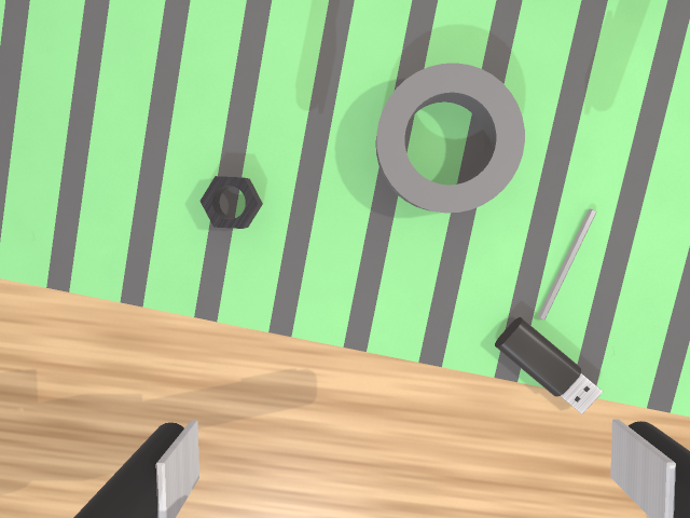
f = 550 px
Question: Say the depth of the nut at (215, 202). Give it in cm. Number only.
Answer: 21.1

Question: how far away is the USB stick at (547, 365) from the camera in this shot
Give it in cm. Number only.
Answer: 21.0

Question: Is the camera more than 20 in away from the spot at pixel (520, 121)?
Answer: No.

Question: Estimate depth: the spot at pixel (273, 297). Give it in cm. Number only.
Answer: 22.1

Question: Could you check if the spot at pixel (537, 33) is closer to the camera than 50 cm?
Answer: Yes.

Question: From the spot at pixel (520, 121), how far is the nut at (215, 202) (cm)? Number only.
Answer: 11.6

